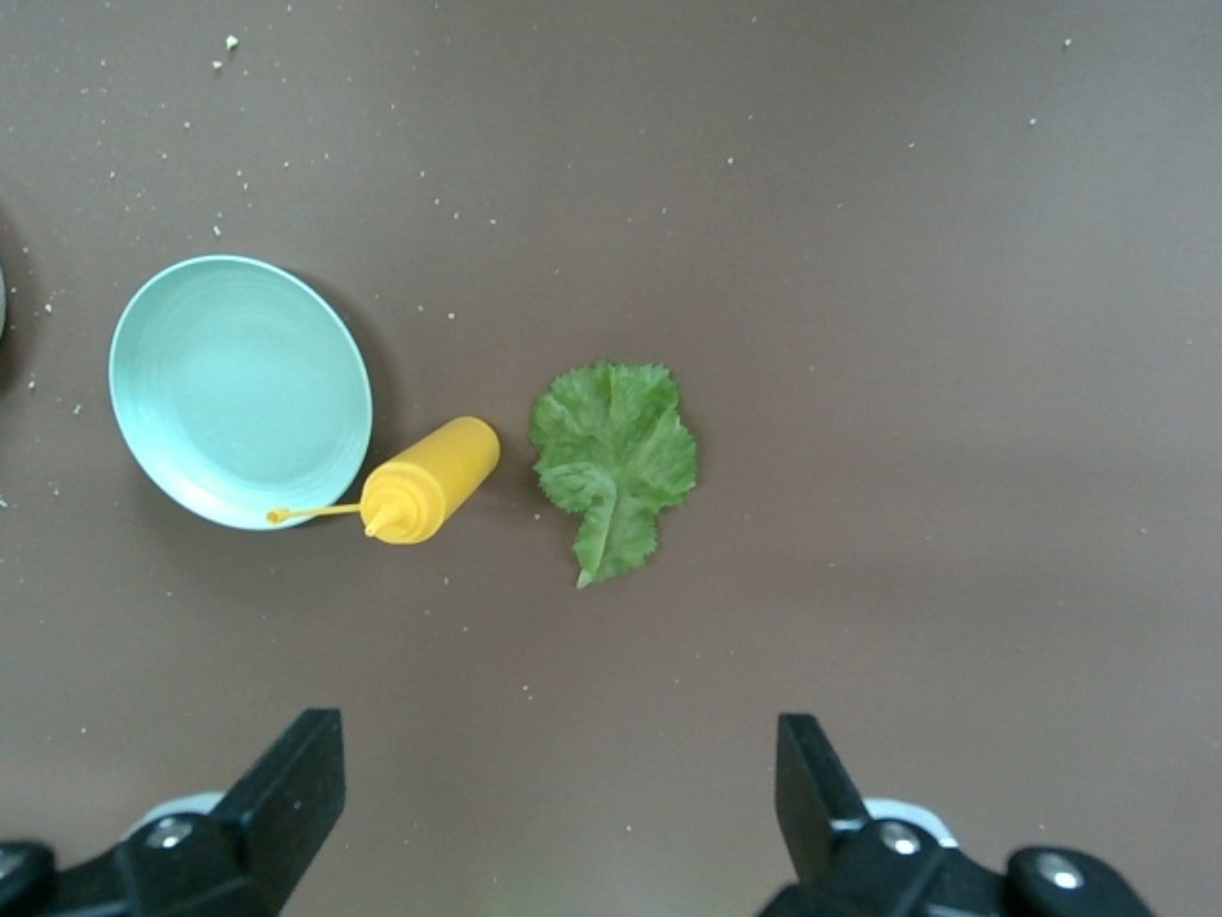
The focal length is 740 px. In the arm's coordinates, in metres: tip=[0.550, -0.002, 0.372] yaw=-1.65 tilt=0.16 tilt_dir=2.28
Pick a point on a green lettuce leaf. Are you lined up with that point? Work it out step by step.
Green lettuce leaf: at (613, 440)
Going straight down, the gripper lands at: (652, 430)
Error right in the picture ≈ -0.028 m
Error up in the picture ≈ -0.007 m
Picture right, in the arm's axes = (cos(yaw), sin(yaw)) = (cos(-1.65), sin(-1.65)) = (-0.079, -0.997)
Picture up, in the arm's axes = (-sin(yaw), cos(yaw)) = (0.997, -0.079)
Move = error right × picture right + error up × picture up = -0.028 × (-0.079, -0.997) + (-0.007) × (0.997, -0.079) = (-0.005, 0.028) m
Goal = tip + move = (0.550, -0.002) + (-0.005, 0.028) = (0.545, 0.026) m
Length of the move = √((-0.005)² + 0.028²) = 0.028 m
Lined up (within 0.02 m)? 0.028 ≥ 0.02, so no
